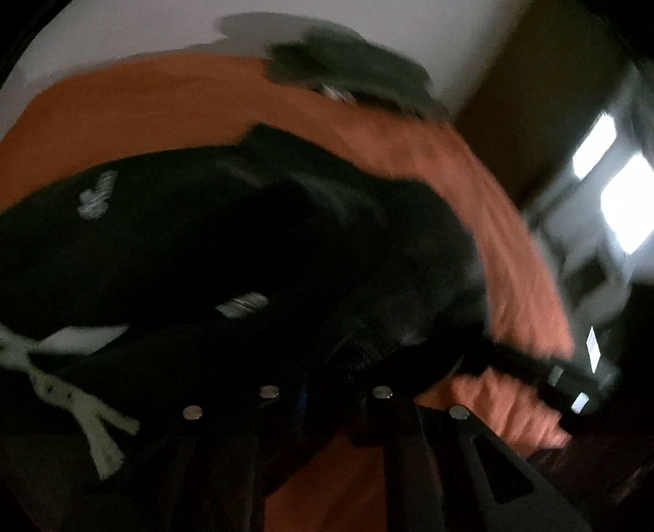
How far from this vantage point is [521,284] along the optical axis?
37.4 centimetres

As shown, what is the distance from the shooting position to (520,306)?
0.346 meters

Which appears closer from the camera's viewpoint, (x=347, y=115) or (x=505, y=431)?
(x=505, y=431)

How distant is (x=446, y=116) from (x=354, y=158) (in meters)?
0.495

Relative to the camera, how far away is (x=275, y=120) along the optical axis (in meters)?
0.345

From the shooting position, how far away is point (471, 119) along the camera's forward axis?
87.2 cm

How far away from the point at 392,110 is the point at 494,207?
1.107 ft

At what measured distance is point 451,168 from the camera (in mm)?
459

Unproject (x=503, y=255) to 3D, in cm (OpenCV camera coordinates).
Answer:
(34.5, -4.0, 39.0)

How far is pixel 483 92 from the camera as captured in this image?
74.8 centimetres

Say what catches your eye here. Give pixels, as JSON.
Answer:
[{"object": "black garment", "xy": [245, 246]}, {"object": "drawstring", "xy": [74, 397]}]

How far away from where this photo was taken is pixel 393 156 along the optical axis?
40.0 cm

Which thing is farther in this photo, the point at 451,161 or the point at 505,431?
the point at 451,161

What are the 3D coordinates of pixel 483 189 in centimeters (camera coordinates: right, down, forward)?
(37.8, -20.5, 47.9)

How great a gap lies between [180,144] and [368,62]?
46.5 cm

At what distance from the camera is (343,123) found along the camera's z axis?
400 mm

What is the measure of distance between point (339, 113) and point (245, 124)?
7.72 inches

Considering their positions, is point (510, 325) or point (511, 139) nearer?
point (510, 325)
